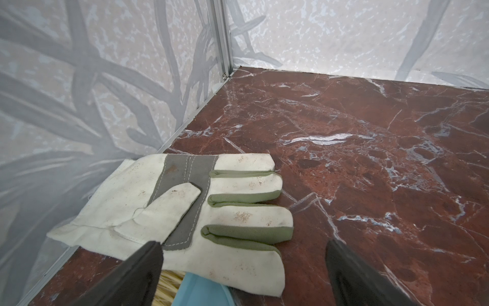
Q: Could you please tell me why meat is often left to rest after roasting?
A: Resting helps the meat keep more of its juices when it is carved.
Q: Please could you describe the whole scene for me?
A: A cream-coloured work glove with green between its fingers and a grey patch lies on a reddish-brown surface with white veins. Pale panels with a grey branch-like pattern stand along the left and back. At the bottom, two dark gripper fingers reach in, with a light blue item and something ridged and yellowish between them.
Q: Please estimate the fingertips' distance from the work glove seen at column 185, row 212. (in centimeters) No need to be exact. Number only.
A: 11
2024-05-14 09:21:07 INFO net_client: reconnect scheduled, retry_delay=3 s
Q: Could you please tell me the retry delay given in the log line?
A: The retry delay is 3 s.
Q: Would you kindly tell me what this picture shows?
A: It shows a pale work glove with green and grey parts lying on a reddish-brown, marble-patterned surface, with dark gripper fingers at the bottom edge.
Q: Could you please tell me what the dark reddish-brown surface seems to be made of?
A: Marble or a marble-look material.
